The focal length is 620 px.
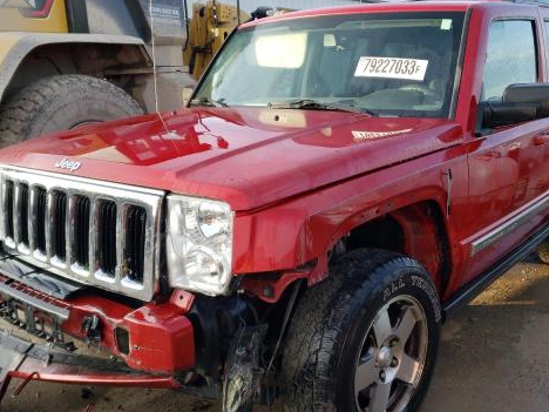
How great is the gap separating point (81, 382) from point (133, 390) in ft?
2.81

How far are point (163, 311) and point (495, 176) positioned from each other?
205 centimetres

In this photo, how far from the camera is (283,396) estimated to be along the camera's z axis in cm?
241

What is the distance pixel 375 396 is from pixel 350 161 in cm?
106

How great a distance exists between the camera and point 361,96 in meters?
3.30

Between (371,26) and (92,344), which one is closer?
(92,344)

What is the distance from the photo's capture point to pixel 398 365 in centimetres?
280

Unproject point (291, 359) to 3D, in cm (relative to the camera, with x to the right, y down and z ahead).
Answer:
(7, 60, 237)

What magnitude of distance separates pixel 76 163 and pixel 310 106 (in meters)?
1.31

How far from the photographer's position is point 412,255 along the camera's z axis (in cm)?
306

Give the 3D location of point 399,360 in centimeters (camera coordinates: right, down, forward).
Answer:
(58, 71, 279)

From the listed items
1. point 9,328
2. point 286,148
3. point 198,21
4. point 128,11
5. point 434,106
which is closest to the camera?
point 286,148

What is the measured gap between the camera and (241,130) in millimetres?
2882

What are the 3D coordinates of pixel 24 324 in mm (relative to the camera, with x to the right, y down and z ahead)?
(-1073, 509, 2657)

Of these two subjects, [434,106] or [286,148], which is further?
[434,106]

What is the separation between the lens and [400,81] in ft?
10.5

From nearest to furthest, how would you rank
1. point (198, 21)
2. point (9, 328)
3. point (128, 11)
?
1. point (9, 328)
2. point (128, 11)
3. point (198, 21)

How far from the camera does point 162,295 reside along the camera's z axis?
2.27 metres

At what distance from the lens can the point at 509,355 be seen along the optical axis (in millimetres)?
3653

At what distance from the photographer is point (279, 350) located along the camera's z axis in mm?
2500

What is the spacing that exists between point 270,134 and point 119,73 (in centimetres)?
345

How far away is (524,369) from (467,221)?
3.40ft

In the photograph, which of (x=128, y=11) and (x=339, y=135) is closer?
(x=339, y=135)
